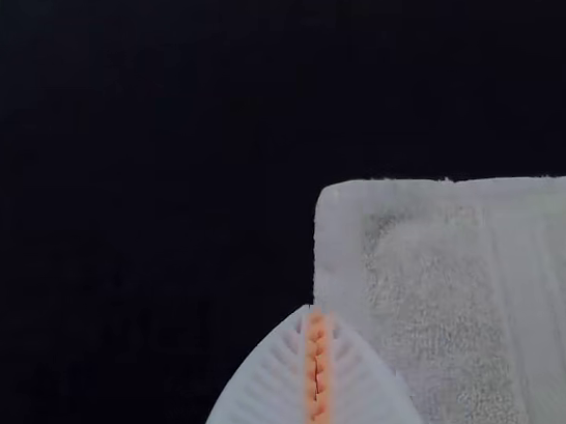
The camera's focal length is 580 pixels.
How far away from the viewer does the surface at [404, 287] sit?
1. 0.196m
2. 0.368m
1. 0.196m
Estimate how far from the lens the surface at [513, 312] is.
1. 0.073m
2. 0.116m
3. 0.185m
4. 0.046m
3. 0.185m
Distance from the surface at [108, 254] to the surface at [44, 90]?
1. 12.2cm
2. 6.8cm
1. 12.2cm
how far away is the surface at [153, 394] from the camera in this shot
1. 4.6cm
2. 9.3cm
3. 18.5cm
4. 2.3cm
3. 18.5cm
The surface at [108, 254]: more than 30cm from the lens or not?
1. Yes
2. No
2. No
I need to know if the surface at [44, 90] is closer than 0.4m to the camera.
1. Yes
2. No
1. Yes
